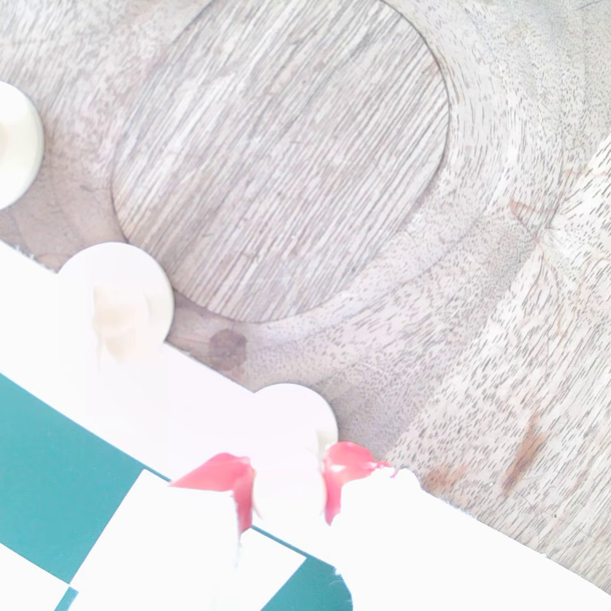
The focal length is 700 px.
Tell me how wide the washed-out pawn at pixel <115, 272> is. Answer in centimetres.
1.5 centimeters
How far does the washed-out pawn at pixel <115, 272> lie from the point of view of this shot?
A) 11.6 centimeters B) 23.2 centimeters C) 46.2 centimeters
A) 11.6 centimeters
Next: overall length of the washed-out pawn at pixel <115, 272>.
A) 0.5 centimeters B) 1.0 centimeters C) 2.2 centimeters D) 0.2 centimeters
C) 2.2 centimeters
